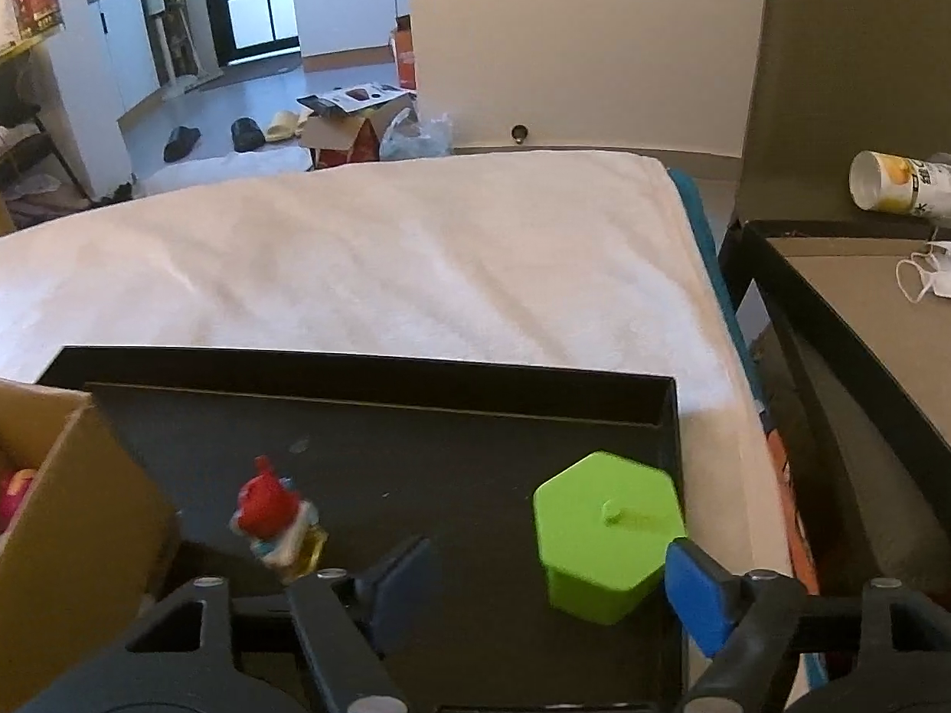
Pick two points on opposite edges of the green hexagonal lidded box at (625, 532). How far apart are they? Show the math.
Real size ≈ 5.1 cm
Edge pixels: (538, 554), (683, 518)
Size in the image = √((683 − 538)² + (554 − 518)²) = 149 px
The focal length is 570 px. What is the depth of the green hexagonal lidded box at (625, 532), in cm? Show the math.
Depth = focal length × real size / size in the image = 570 × 5.1 / 149 = 19.5 cm
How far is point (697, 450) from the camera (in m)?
0.253
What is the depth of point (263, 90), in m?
1.975
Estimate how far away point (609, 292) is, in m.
0.334
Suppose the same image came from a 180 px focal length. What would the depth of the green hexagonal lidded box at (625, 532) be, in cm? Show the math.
Depth = focal length × real size / size in the image = 180 × 5.1 / 149 = 6.2 cm
